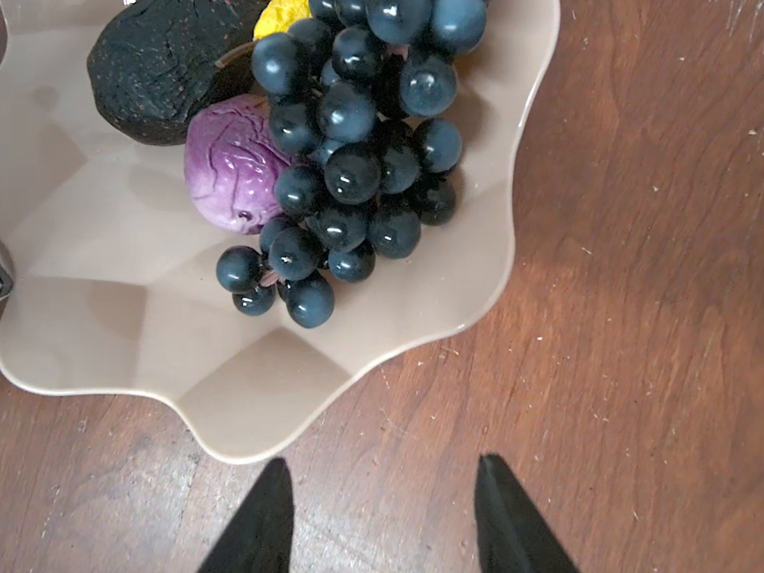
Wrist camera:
> If the camera pans right, will the bowl at pixel (91, 316) drift toward the middle of the frame?
no
> Should an alarm that triggers when the avocado is right of the gripper in the camera view stay silent?
yes
